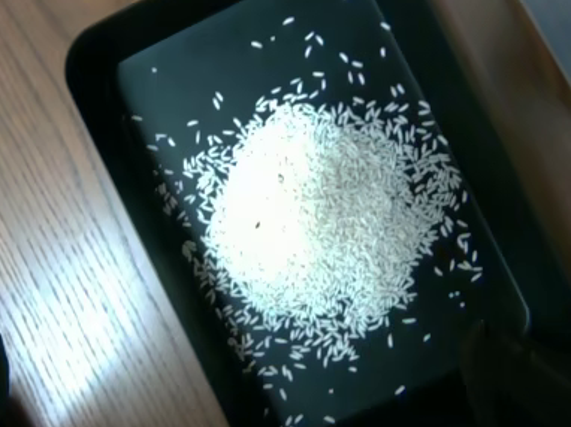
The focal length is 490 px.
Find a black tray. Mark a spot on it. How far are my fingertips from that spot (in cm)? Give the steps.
Where the fingertips would meet: at (226, 349), depth ≈ 9.5 cm
Black tray: at (165, 54), depth ≈ 28.7 cm
Forward = object depth - fingertip depth = 28.7 - 9.5 = 19.2 cm
Right of the fingertips ≈ -3.8 cm
Down from the fingertips ≈ -10.6 cm
Distance = √(forward² + right² + down²) = √(19.2² + (-3.8)² + (-10.6)²) = 22.3 cm
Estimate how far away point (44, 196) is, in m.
0.295
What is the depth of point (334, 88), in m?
0.281
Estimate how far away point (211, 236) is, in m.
0.286
